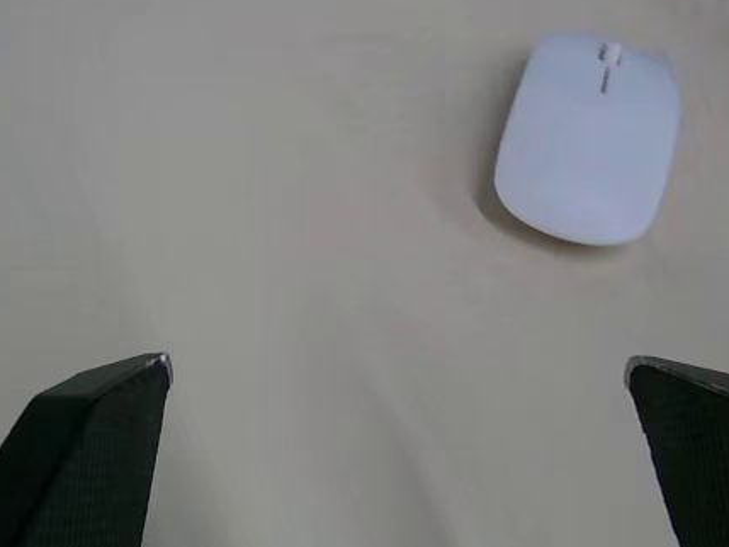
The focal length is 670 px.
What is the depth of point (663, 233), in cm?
22.9
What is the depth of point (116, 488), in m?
0.08
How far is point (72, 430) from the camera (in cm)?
7.0
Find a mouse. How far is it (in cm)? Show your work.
Pixel: (614, 97)
Opposite edges: (508, 116), (671, 163)
Span in pixels = sqrt((671 - 508)^2 + (163 - 116)^2) = 170 px
Actual span: about 5.8 cm
Distance from the camera = focal length * actual span / span in pixels = 670 * 5.8 / 170 = 22.9 cm
